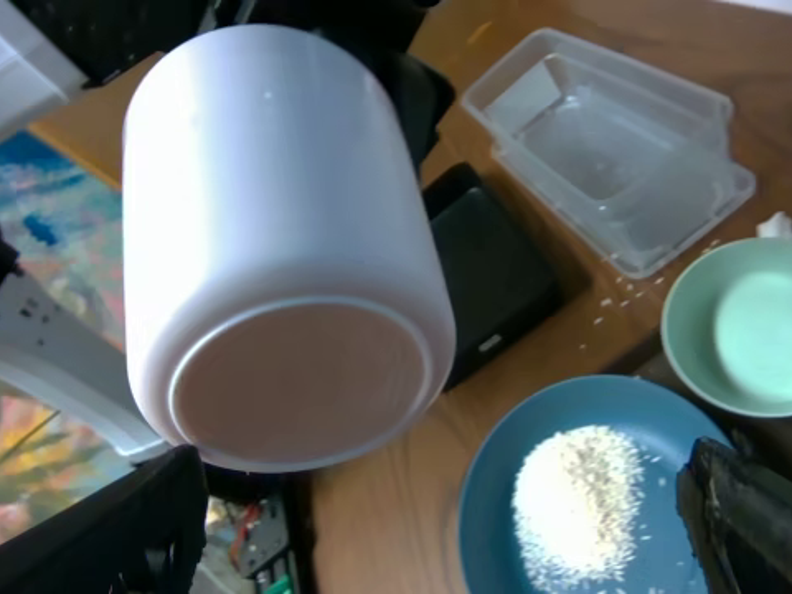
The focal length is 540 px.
Question: Gripper needs to go left or right to reach the pale green bowl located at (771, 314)?
Answer: right

Question: Along the tool's pointing axis, how far past the tip is the pale green bowl? [m] Roughly is fine. Leave out the unit.
Answer: 0.27

